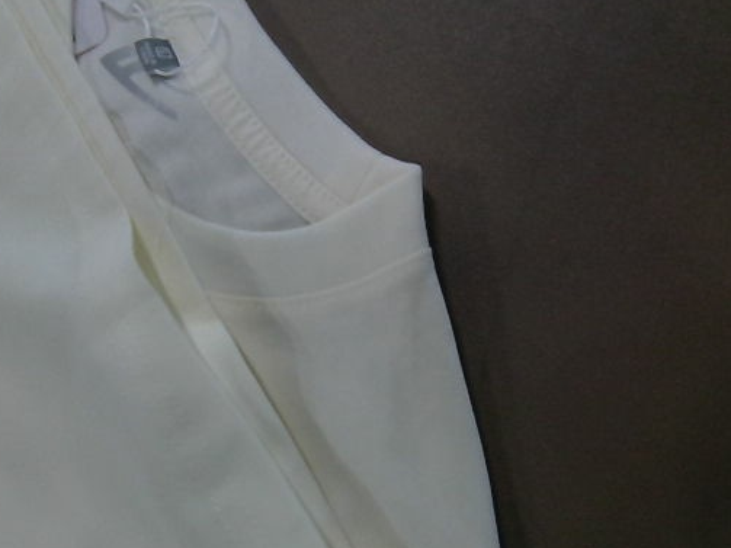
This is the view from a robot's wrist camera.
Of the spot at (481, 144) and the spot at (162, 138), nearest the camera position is the spot at (481, 144).
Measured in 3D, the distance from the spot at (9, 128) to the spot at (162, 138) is 6 centimetres.
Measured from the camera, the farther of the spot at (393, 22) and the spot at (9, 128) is the spot at (9, 128).
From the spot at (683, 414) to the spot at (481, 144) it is 8 centimetres.
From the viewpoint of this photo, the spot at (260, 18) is 21 centimetres away.
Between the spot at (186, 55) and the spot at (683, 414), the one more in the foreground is the spot at (683, 414).
